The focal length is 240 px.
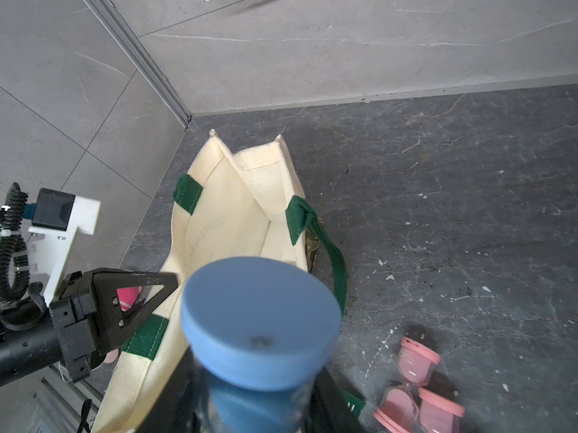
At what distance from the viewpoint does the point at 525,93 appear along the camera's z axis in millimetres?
475

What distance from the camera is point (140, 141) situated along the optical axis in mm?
651

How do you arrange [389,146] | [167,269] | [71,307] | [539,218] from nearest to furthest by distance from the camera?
[71,307], [167,269], [539,218], [389,146]

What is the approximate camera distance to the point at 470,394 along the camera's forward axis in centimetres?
32.6

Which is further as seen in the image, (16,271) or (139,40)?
(139,40)

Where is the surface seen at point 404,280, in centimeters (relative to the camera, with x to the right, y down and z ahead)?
(17.0, 9.0, 39.5)

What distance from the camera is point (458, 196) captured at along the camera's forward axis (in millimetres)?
428

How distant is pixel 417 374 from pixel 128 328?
13.34 inches

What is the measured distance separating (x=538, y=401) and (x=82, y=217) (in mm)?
506

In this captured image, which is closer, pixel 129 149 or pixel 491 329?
pixel 491 329

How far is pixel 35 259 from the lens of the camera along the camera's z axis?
176 mm

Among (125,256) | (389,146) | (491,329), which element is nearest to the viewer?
(491,329)

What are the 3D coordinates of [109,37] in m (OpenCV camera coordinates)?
(-0.452, -0.421, 0.553)

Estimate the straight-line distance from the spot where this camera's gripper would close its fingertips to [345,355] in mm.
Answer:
324

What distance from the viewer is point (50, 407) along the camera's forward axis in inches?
17.61

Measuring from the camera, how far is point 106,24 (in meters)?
0.54

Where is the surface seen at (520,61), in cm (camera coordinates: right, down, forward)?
(38.0, -24.1, 46.2)

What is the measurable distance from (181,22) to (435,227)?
0.66m

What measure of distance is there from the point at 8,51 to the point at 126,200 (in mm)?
353

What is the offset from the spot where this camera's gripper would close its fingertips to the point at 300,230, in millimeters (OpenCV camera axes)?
(21, -38, 140)

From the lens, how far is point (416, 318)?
371 millimetres

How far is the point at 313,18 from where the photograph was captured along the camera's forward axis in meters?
0.48

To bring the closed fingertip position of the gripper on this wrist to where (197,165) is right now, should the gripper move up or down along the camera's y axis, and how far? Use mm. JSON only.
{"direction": "up", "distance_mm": 110}

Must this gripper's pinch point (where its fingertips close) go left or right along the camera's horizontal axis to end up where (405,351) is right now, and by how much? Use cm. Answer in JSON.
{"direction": "right", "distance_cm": 15.9}

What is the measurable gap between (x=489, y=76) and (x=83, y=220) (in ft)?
2.17

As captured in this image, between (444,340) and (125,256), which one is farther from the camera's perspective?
(125,256)

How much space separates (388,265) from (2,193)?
72.3cm
